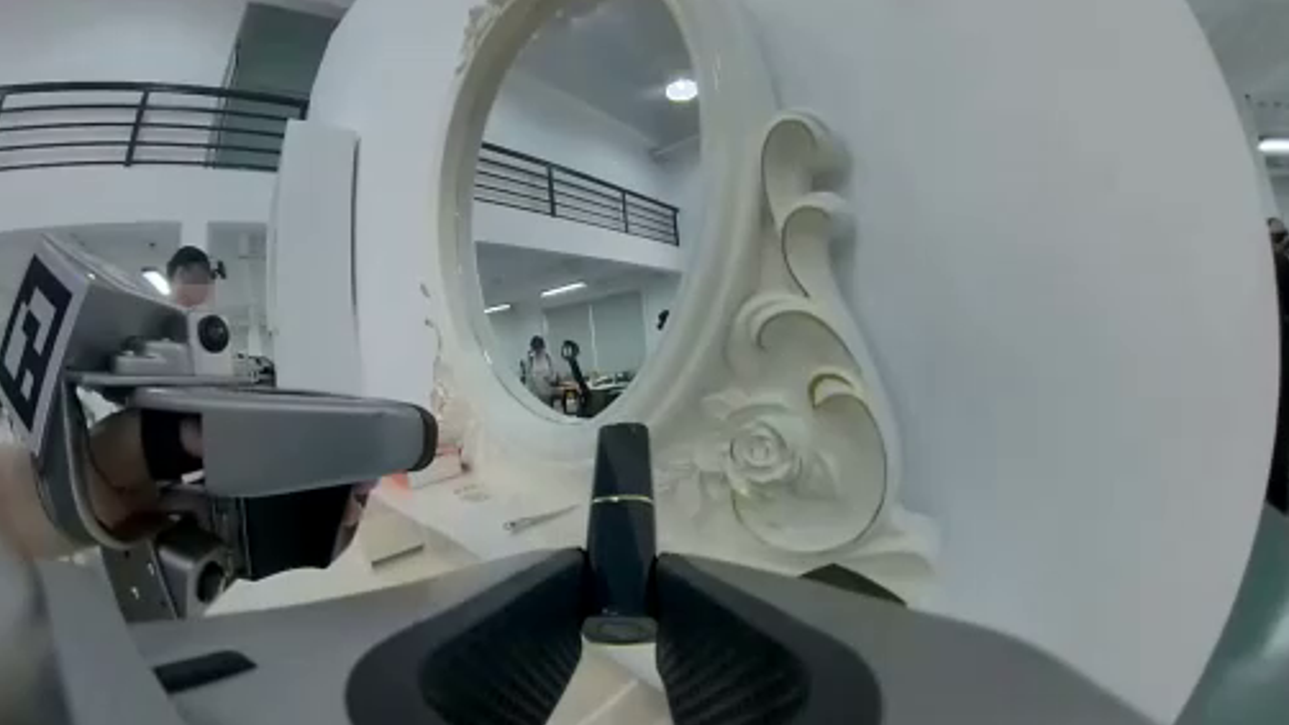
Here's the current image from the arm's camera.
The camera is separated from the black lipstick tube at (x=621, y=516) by 113 mm.
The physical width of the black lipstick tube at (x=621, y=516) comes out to 20 mm.
